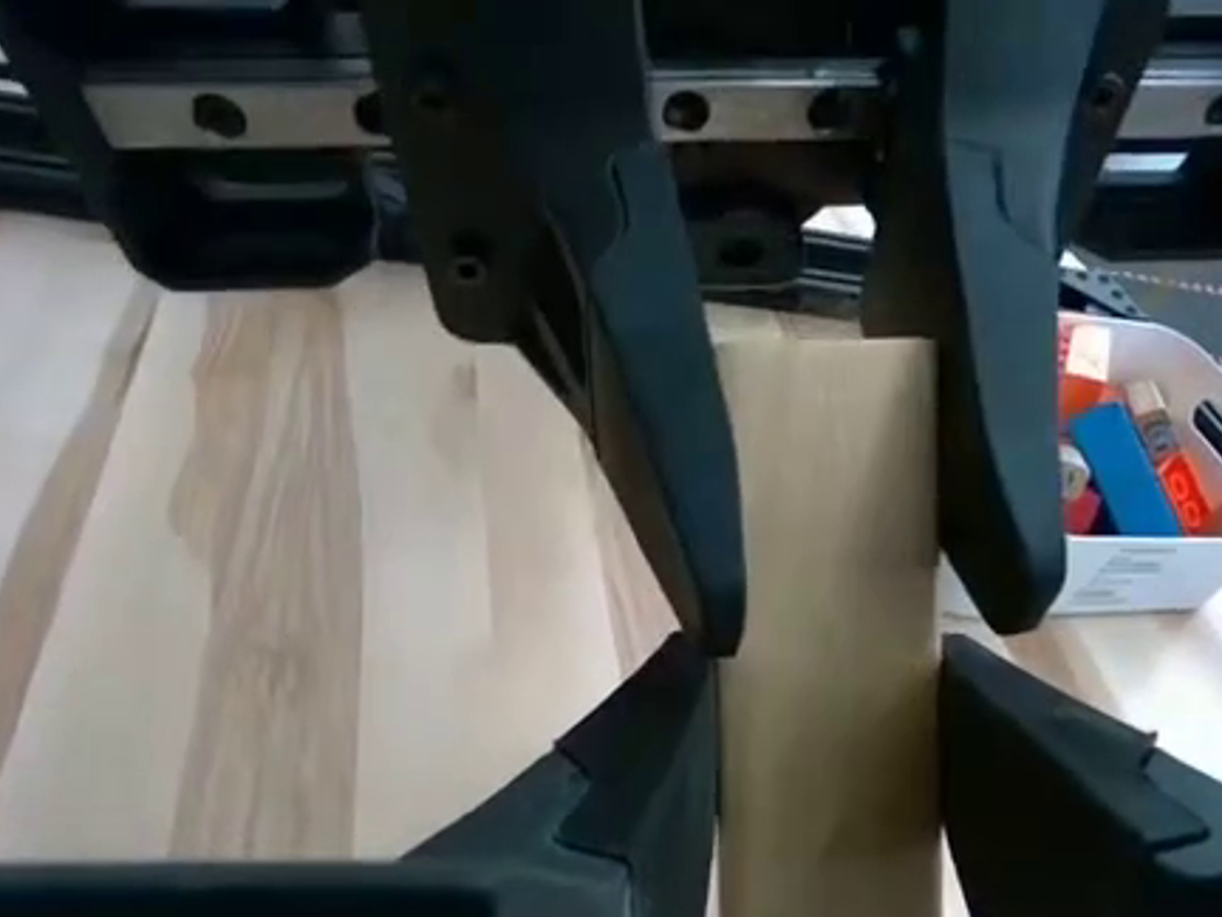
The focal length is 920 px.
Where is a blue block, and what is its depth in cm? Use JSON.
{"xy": [1104, 434], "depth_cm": 41.0}
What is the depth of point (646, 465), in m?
0.088
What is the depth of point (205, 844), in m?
0.249
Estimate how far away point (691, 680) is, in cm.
9.2
